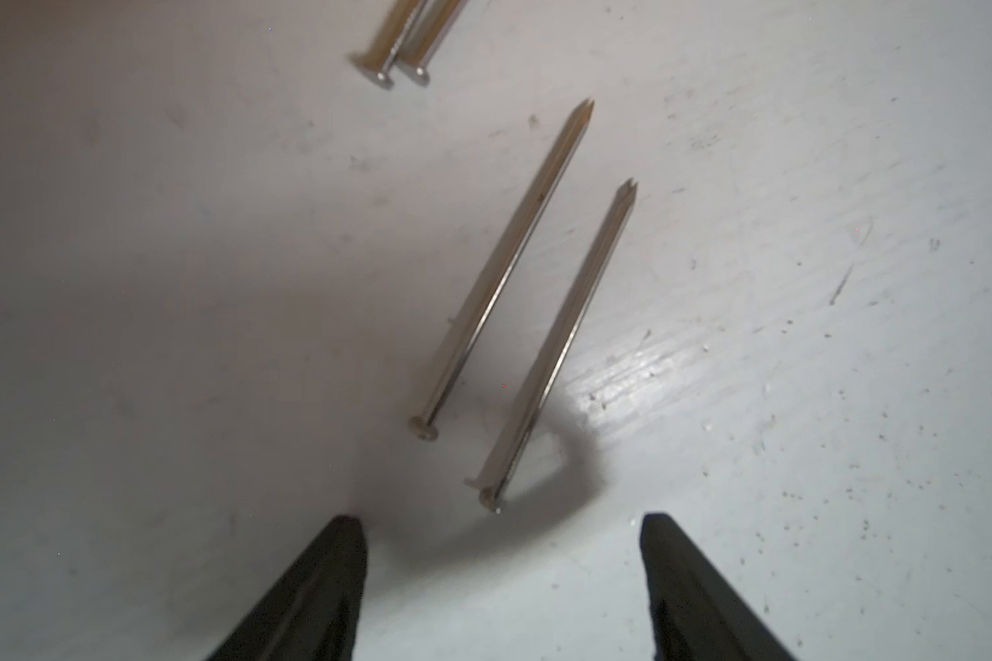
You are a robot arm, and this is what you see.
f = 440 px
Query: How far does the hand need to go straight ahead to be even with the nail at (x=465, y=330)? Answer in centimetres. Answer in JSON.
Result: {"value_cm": 1.9}
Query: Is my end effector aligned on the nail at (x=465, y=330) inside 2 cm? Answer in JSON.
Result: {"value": false}
